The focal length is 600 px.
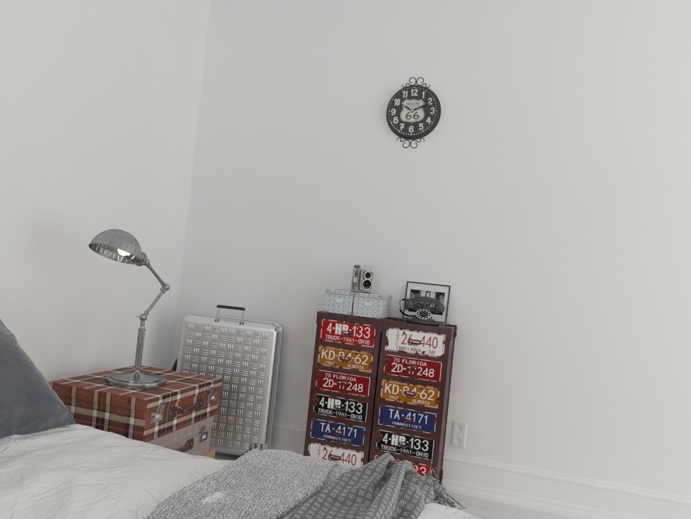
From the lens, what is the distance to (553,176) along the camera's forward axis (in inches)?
130

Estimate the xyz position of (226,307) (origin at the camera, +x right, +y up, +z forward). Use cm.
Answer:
(-70, -28, 352)

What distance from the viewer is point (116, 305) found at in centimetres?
335

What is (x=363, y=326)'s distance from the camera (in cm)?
329

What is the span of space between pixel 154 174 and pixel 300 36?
127 cm

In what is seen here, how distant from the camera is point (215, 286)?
387cm

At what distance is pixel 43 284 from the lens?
2.83m

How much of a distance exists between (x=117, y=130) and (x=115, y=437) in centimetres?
181

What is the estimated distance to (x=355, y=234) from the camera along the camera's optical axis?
362 cm

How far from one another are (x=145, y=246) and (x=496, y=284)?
2.06 meters

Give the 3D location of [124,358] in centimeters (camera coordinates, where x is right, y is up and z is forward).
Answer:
(-128, -57, 346)

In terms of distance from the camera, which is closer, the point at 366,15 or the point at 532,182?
the point at 532,182

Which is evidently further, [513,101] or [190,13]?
[190,13]

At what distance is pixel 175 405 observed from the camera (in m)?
2.71

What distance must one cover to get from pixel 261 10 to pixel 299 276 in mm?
1744

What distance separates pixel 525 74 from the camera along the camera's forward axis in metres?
3.39

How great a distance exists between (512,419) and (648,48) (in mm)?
2135

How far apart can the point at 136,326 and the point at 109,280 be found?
389mm

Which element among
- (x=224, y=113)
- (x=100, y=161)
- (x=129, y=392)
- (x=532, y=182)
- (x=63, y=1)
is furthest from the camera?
(x=224, y=113)

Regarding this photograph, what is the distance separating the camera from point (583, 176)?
10.7 feet

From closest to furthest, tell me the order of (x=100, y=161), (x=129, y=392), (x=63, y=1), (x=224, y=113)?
1. (x=129, y=392)
2. (x=63, y=1)
3. (x=100, y=161)
4. (x=224, y=113)

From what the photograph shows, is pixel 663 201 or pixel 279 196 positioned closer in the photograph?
pixel 663 201

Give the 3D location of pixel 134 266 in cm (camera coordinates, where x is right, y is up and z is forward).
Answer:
(-122, -4, 348)
